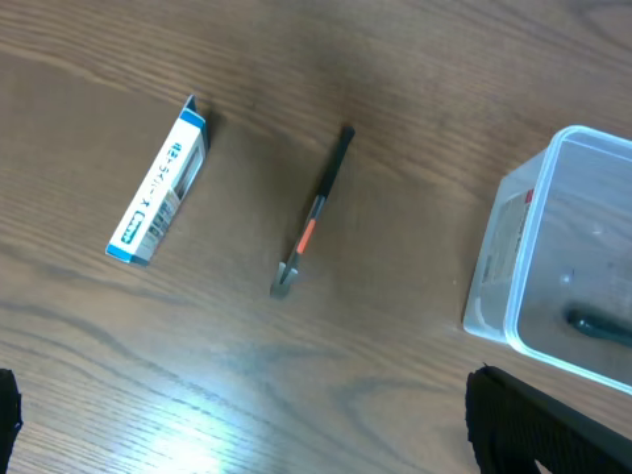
1. To get the container at 578,237 over to the box at 166,184, would it have to go right or left in the image?
left
2. Is a 70 centimetres forward movement of the gripper going to overshoot the container at 578,237 with the fingertips?
yes
